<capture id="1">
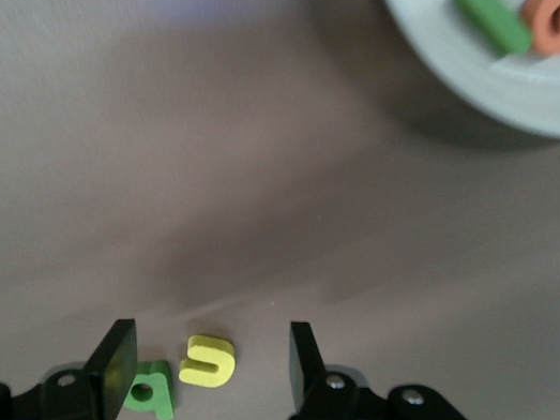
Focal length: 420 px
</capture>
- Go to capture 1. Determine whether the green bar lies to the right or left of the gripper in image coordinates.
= right
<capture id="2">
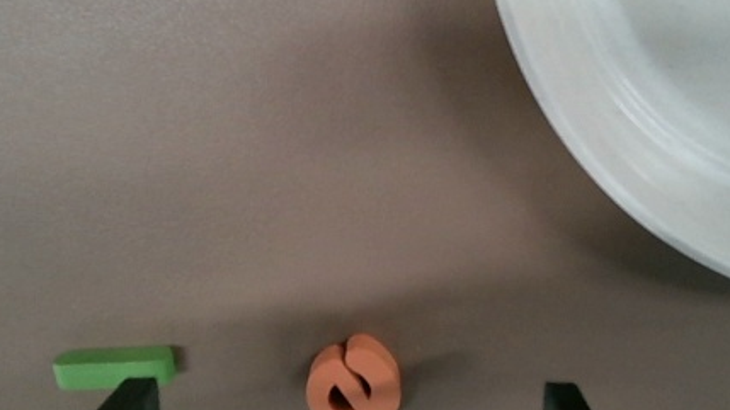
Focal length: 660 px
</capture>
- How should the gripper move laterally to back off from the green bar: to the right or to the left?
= right
